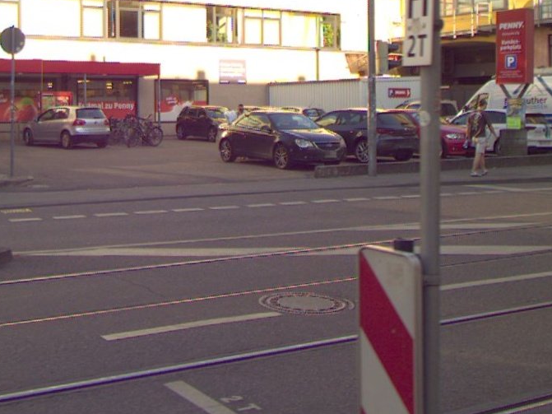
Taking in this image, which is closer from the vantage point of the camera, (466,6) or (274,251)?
(274,251)

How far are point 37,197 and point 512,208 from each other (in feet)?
25.6

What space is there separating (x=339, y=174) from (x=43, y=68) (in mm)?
20051

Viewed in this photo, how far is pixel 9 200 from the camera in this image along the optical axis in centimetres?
1371

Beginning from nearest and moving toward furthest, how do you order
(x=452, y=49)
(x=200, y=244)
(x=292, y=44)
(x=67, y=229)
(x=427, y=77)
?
(x=427, y=77), (x=200, y=244), (x=67, y=229), (x=292, y=44), (x=452, y=49)

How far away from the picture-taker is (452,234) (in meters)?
10.3

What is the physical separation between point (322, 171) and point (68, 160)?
23.1ft

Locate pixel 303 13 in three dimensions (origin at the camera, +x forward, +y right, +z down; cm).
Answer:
(4345, 147, -1000)

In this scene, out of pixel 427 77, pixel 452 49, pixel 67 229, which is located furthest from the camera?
pixel 452 49

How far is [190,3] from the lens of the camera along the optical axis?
3899 centimetres

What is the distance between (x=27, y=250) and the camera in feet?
29.3

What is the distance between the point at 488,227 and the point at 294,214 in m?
2.75

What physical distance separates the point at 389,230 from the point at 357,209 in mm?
2267

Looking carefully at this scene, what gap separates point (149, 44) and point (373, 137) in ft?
59.8

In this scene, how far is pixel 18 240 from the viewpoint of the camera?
9.59 metres

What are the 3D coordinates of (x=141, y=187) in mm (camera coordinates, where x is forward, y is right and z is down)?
(15419, -2603, -347)

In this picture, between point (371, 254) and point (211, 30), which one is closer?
point (371, 254)

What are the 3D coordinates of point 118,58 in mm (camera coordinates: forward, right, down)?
(33926, -6740, -6119)

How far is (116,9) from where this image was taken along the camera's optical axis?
143 ft

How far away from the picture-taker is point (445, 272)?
793 cm

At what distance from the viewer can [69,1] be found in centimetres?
3492

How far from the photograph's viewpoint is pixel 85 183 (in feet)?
52.5

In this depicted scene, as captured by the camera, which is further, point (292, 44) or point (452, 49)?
point (452, 49)
